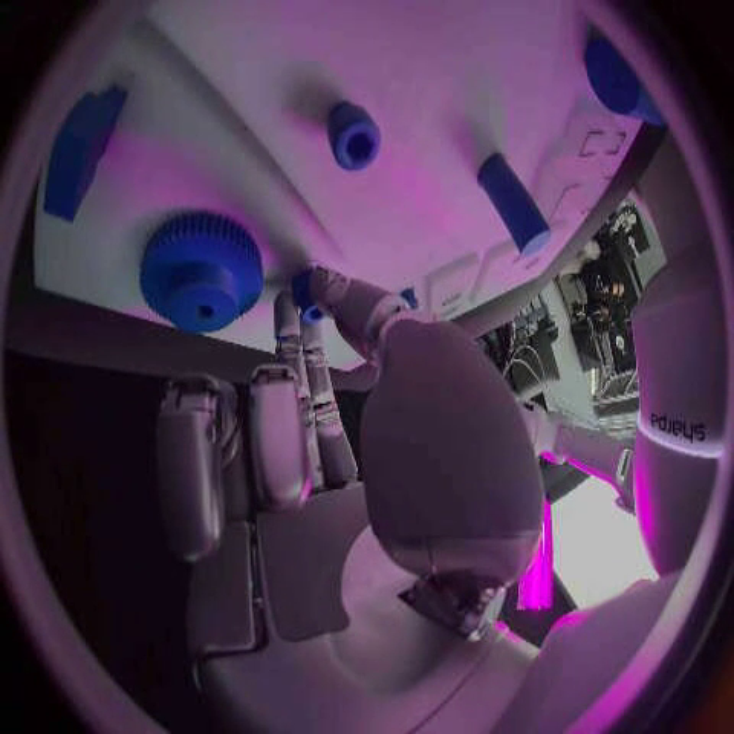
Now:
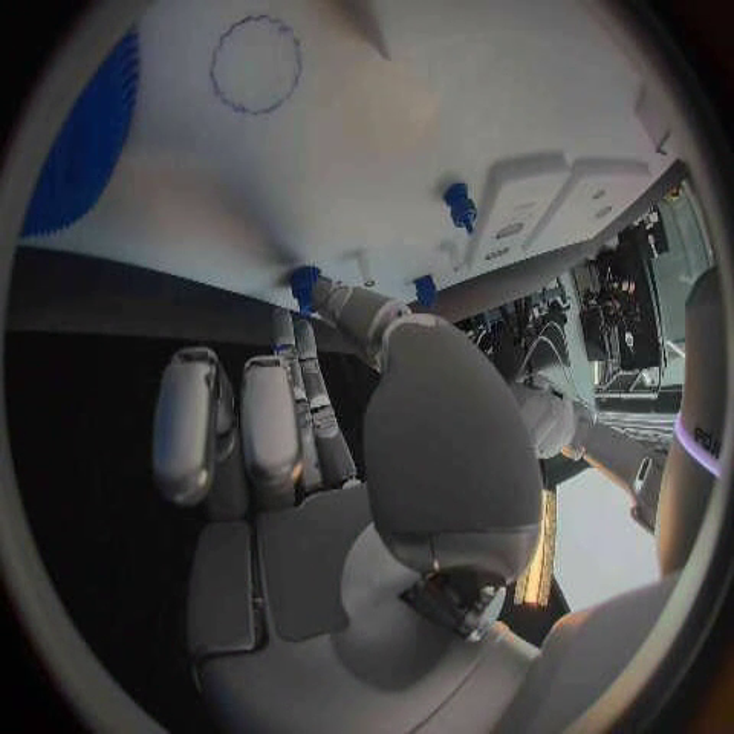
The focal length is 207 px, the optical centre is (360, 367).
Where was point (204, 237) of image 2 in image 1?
[268, 329]
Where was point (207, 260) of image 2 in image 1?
[266, 339]
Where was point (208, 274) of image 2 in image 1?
[264, 346]
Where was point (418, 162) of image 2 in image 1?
[381, 286]
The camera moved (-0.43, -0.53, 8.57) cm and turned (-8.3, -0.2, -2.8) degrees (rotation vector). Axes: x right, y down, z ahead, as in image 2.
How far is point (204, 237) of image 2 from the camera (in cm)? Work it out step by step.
Match in image 1: (268, 329)
Lens distortion: too large to triangulate
Depth ≈ 6.9 cm
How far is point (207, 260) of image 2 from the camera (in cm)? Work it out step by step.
Match in image 1: (266, 339)
Lens distortion: too large to triangulate
Depth ≈ 8.2 cm
